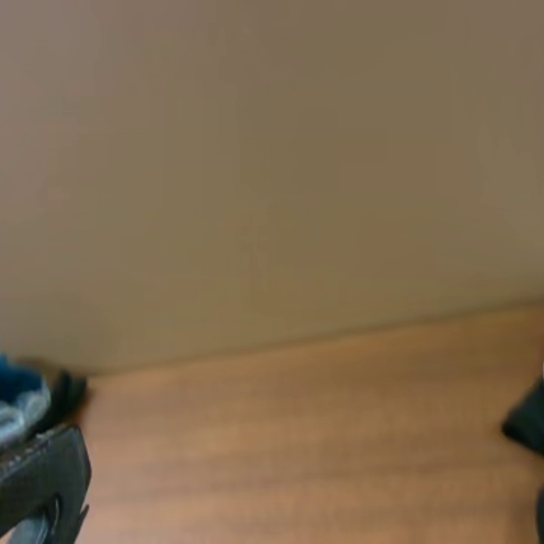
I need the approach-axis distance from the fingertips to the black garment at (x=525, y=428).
Around 0.267 meters
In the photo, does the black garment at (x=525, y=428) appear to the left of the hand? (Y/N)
N
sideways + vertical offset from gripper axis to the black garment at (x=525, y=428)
Right 0.168 meters; down 0.237 meters
